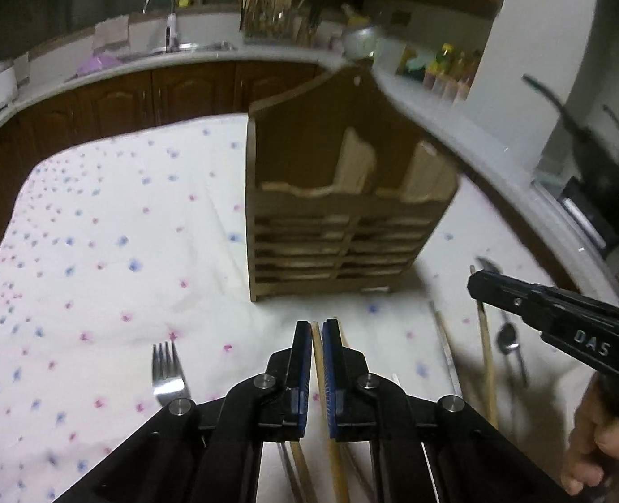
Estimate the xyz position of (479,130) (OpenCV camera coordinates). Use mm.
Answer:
(509, -368, 659)

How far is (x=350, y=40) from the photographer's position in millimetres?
1034

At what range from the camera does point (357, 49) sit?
103.9cm

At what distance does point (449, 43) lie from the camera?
0.924 m

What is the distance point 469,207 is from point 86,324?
21.39 inches

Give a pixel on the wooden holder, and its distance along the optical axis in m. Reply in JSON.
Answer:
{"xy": [340, 214], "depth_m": 0.176}

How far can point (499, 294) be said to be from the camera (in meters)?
0.168

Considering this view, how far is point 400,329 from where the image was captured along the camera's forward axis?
0.783ft

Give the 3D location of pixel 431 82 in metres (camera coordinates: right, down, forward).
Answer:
(0.492, -0.694, 0.894)

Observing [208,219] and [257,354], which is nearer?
[257,354]

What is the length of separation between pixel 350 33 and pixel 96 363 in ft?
4.873

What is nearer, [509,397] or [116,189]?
[509,397]

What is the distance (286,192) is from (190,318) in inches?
5.26

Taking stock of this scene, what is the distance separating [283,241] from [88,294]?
0.651 ft

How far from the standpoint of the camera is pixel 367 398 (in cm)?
7.3

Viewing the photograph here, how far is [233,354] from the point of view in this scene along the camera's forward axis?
0.653 feet

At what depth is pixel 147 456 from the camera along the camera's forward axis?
46 millimetres

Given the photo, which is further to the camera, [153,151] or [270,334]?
[153,151]
